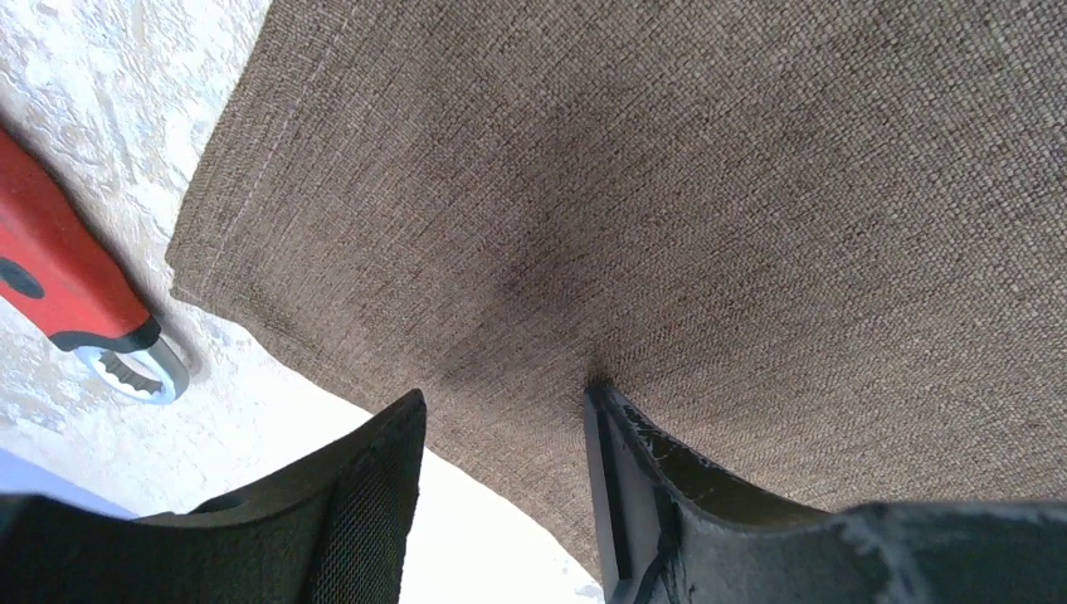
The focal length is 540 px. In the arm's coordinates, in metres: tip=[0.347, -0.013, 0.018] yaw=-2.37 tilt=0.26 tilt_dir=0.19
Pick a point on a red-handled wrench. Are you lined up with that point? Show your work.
Red-handled wrench: at (64, 286)
Spot straight below the gripper: (518, 384)
Error right in the picture ≈ -0.120 m
Error up in the picture ≈ 0.026 m
Picture right, in the arm's axes = (cos(yaw), sin(yaw)) = (cos(-2.37), sin(-2.37)) = (-0.717, -0.697)
Picture up, in the arm's axes = (-sin(yaw), cos(yaw)) = (0.697, -0.717)
Move = error right × picture right + error up × picture up = -0.120 × (-0.717, -0.697) + 0.026 × (0.697, -0.717) = (0.104, 0.065) m
Target = tip + move = (0.347, -0.013) + (0.104, 0.065) = (0.451, 0.052) m
Length of the move = √(0.104² + 0.065²) = 0.123 m
Lined up (within 0.02 m)? 0.123 ≥ 0.02, so no
